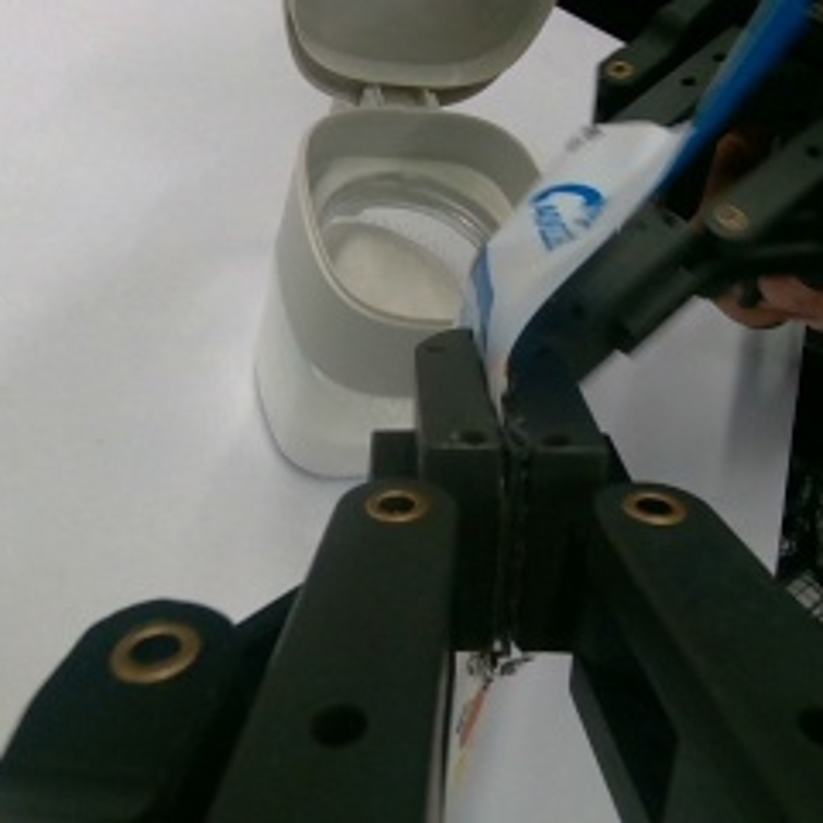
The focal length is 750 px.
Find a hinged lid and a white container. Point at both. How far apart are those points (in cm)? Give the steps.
Hinged lid: pixel (440, 46), depth ≈ 21.8 cm
White container: pixel (413, 176), depth ≈ 23.3 cm
Difference in the image plane ≈ 3.5 cm
Depth difference = 23.3 - 21.8 = 1.5 cm
Straight-line distance = √(difference in the image plane² + depth difference²) = √(3.5² + 1.5²) = 3.8 cm
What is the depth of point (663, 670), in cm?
6.1
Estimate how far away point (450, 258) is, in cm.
24.8
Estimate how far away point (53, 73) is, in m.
0.315
